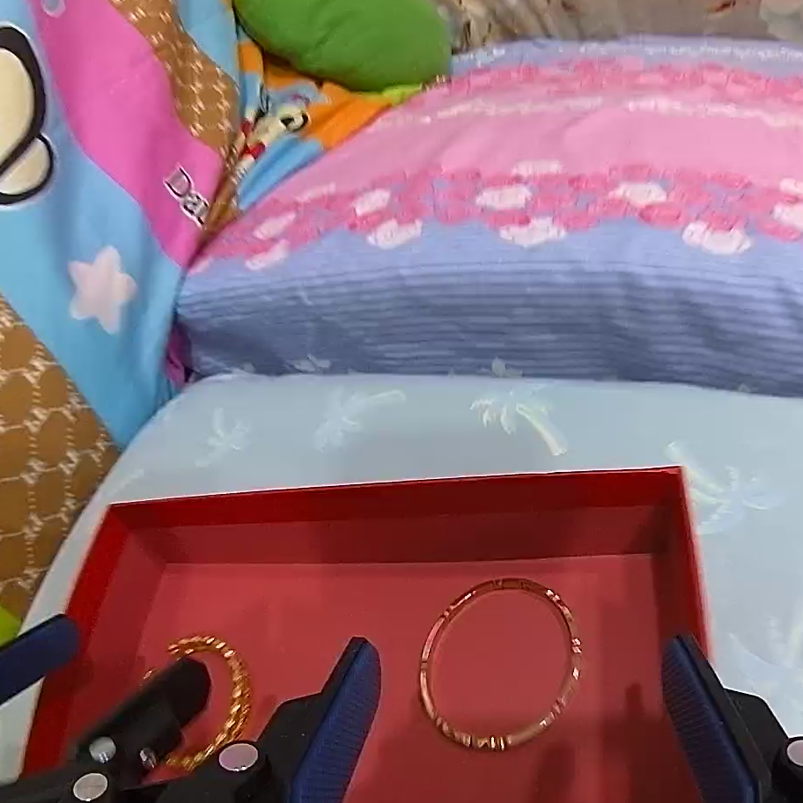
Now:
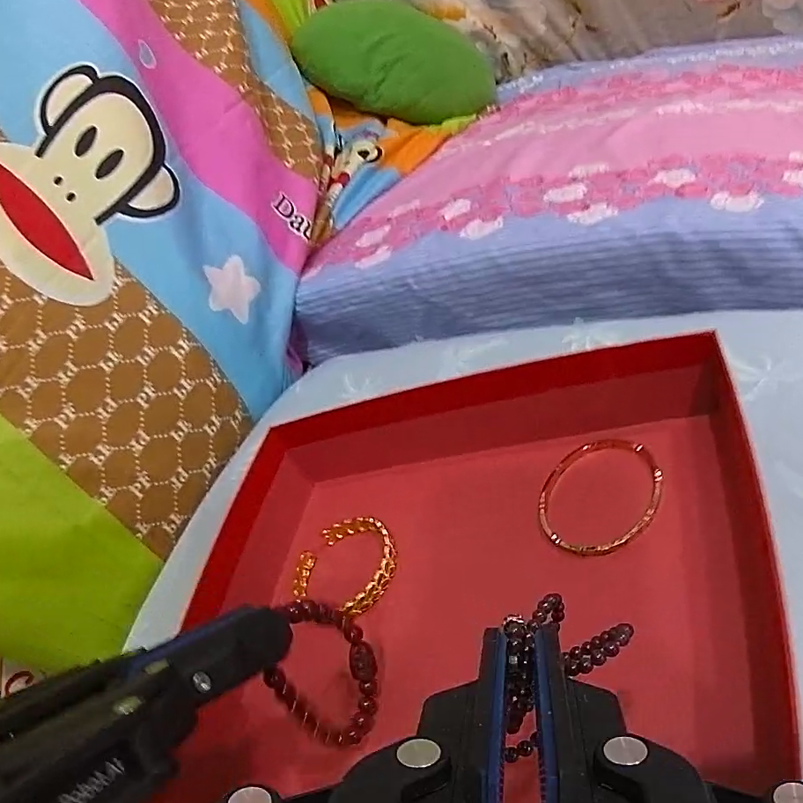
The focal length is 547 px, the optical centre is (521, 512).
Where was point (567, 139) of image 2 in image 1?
[518, 126]
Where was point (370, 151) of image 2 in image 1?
[295, 118]
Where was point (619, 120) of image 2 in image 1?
[581, 110]
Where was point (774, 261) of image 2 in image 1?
[754, 325]
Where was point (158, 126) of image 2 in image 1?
[44, 87]
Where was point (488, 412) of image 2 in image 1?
[362, 528]
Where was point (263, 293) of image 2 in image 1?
[139, 294]
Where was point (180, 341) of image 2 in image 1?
[34, 360]
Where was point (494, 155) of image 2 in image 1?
[431, 136]
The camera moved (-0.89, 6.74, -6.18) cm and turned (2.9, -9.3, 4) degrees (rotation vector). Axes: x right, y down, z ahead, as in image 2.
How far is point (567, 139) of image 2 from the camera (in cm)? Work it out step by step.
Match in image 1: (518, 126)
Lens distortion: too large to triangulate
Depth ≈ 49.9 cm
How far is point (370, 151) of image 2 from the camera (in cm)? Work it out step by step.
Match in image 1: (295, 118)
Lens distortion: too large to triangulate
Depth ≈ 57.9 cm
